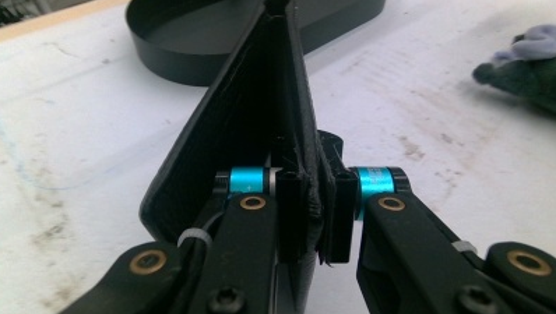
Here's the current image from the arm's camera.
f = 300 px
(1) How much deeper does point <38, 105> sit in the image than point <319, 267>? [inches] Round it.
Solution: About 3 in further away.
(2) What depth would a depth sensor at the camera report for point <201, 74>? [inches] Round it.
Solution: It's 9 in away.
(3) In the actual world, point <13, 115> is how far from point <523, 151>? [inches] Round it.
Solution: They're about 15 in apart.
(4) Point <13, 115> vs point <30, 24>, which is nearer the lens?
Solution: Point <13, 115> is nearer the lens.
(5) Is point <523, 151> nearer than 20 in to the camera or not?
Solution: yes
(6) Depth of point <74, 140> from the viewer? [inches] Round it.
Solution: The camera is 8 in from point <74, 140>.
